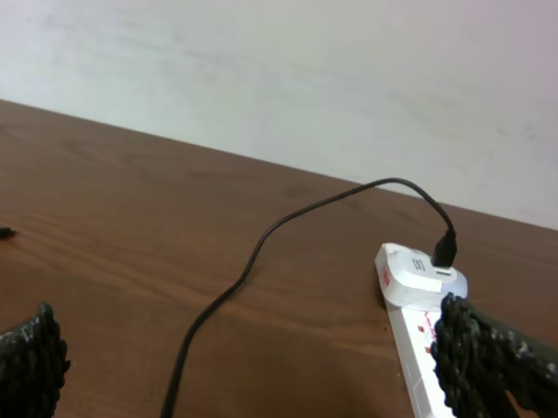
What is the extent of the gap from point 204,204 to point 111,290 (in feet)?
0.57

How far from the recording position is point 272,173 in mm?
571

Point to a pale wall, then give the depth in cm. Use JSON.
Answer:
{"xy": [280, 81], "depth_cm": 56.3}

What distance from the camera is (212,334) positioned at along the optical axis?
0.962ft

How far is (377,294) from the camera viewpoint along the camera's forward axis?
0.38m

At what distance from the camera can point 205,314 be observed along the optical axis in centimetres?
30.8

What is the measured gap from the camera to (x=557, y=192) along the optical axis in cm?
61.9

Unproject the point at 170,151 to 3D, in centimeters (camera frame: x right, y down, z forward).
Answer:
(-16.8, -8.9, 56.8)

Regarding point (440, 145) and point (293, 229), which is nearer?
point (293, 229)

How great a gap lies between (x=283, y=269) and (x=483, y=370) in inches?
12.22

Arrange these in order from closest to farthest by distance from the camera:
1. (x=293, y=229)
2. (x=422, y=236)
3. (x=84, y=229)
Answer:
(x=84, y=229) → (x=293, y=229) → (x=422, y=236)

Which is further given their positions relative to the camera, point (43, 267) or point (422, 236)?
point (422, 236)

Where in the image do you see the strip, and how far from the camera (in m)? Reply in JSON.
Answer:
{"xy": [420, 319], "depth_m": 0.330}

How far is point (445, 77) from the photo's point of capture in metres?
0.55

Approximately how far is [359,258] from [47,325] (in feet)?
1.23

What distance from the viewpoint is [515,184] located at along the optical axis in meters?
0.62

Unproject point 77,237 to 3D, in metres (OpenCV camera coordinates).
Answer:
(-0.199, 0.028, 0.354)

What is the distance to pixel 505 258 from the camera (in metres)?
0.49

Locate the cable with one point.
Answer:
[254, 258]

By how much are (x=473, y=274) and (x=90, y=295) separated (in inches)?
15.85
